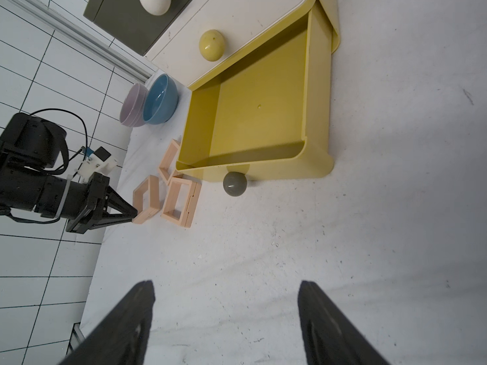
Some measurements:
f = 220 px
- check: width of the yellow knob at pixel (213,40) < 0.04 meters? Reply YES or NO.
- YES
